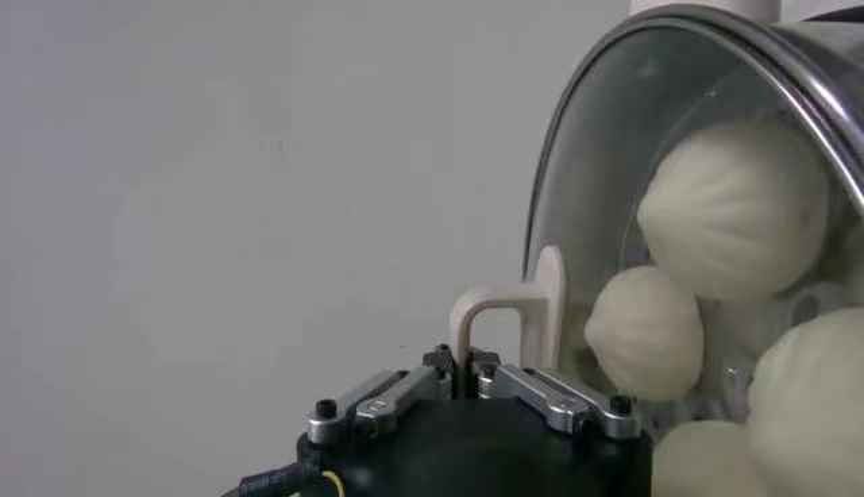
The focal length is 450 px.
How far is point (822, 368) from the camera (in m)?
0.12
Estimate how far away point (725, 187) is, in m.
0.18
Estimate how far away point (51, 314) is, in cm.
51.0
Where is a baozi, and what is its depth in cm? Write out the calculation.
Position in the image: (733, 207)
Opposite edges: (732, 123), (732, 299)
Apparent size = 299 - 123 = 176 px
Real size ≈ 7.8 cm
Distance from the camera = focal length · real size / apparent size = 450 · 7.8 / 176 = 19.9 cm
